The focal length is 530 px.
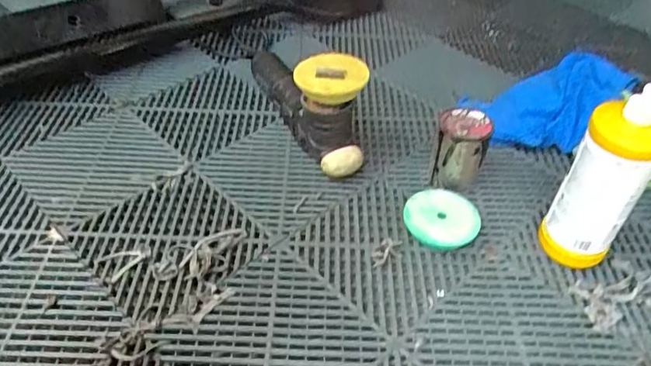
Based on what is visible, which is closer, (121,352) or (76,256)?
(121,352)

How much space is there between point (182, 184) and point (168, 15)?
0.59 m

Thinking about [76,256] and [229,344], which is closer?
[229,344]

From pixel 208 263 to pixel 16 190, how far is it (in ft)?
1.03

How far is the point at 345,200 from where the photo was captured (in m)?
0.75

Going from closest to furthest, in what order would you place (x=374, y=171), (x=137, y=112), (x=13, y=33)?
1. (x=374, y=171)
2. (x=137, y=112)
3. (x=13, y=33)

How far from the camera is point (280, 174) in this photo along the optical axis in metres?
0.79

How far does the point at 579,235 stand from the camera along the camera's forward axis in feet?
2.11

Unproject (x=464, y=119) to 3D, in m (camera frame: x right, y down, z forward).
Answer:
(0.193, -0.088, 0.742)

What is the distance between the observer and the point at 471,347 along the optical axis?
593mm

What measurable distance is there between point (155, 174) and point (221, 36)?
0.41 meters

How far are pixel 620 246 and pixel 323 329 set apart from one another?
0.41m

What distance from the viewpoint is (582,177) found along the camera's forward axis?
60.6cm

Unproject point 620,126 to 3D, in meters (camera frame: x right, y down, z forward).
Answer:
(0.308, -0.060, 0.557)

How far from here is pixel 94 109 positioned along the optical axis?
0.89 metres

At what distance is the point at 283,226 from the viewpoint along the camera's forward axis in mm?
712

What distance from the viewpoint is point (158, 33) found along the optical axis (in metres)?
1.08

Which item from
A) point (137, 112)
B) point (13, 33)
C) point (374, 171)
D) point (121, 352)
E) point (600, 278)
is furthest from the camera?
point (13, 33)

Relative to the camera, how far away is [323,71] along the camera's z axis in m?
0.74

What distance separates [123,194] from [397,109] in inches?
18.20

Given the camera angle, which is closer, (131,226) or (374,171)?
(131,226)

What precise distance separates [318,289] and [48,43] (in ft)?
2.66

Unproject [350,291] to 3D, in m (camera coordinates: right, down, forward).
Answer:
(0.030, 0.131, 0.639)
